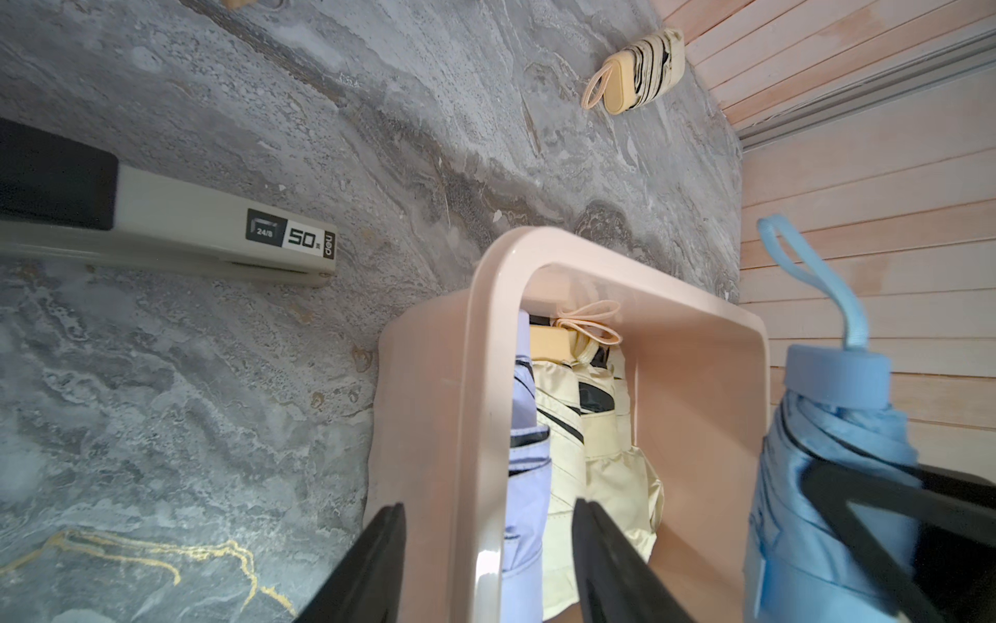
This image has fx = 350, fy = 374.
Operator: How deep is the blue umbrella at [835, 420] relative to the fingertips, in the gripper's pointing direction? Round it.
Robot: For the fingertips to be even with the blue umbrella at [835, 420], the arm must advance 5 centimetres.
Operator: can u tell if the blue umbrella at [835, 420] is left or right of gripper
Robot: The blue umbrella at [835, 420] is positioned to the gripper's right.
